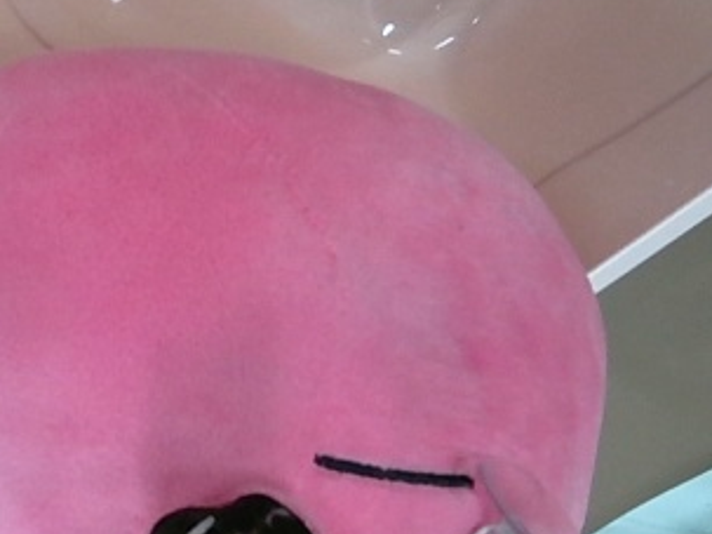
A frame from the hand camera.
Prompt: At which pixel can you see the toy, and how far away, in inches?
Response: [229, 361], 7.2 inches

Prompt: What is the direct line distance between the spot at pixel [139, 492] and the spot at pixel [414, 514] in inches?
Response: 2.1

Prompt: distance from camera to the spot at pixel [106, 12] in inches?
Response: 12.2

